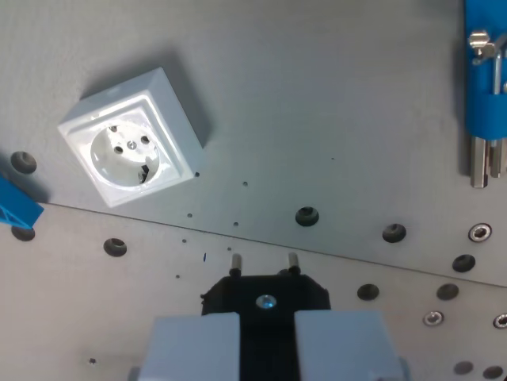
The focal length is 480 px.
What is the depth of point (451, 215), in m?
0.373
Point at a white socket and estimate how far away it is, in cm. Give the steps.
Position in the image: (131, 136)
Endpoints: (82, 165), (185, 115)
Size in the image = sqrt((185 - 82)**2 + (165 - 115)**2) = 114 px
Real size ~ 7.4 cm
Depth = focal length * real size / size in the image = 480 * 7.4 / 114 = 31.2 cm
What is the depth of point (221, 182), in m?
0.355
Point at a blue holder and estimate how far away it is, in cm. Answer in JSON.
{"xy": [486, 107], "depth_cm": 30.9}
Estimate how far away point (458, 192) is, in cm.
36.3
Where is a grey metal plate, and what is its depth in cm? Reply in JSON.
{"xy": [325, 103], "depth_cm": 32.8}
